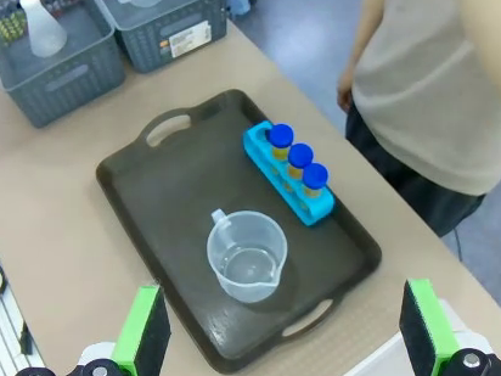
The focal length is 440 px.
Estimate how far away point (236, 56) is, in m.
0.829
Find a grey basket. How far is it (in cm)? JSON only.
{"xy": [186, 20], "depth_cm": 75.5}
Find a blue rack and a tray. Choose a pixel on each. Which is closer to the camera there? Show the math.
Blue rack: pixel (310, 211), depth: about 61.5 cm
Tray: pixel (164, 186), depth: about 68.3 cm
Comparison: 61.5 < 68.3
Closer to the camera: blue rack
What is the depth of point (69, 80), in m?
0.699
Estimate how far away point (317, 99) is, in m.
1.945
